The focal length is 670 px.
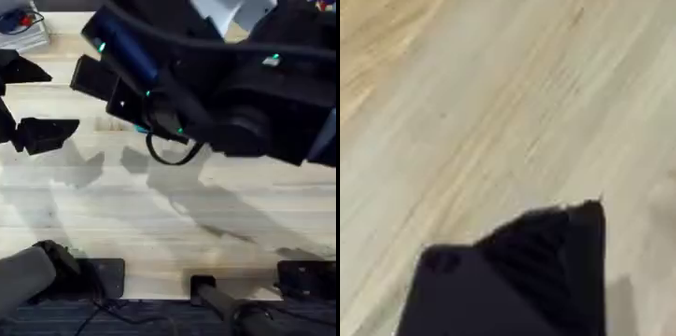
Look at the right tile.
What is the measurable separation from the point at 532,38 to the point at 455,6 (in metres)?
0.058

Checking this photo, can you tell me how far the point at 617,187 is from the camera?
1.205ft

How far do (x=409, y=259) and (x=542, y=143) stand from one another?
0.099m

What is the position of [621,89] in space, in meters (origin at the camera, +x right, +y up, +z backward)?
(0.067, 0.046, -0.387)

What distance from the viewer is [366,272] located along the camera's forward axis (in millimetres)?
392

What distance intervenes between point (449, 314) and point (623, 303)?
0.646 ft

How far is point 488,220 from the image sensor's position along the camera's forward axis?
0.382 metres

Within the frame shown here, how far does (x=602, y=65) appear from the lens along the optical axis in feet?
1.298

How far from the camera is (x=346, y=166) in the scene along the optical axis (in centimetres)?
41.9

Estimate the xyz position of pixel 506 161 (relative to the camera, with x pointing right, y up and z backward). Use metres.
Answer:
(0.000, 0.004, -0.391)

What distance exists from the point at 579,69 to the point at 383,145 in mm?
125

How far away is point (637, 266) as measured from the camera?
0.349 m

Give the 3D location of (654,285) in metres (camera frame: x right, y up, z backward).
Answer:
(0.077, -0.061, -0.343)

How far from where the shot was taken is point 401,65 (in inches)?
17.07

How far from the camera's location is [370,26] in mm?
451

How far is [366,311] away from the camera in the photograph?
1.259 ft

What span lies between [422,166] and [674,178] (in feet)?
0.485
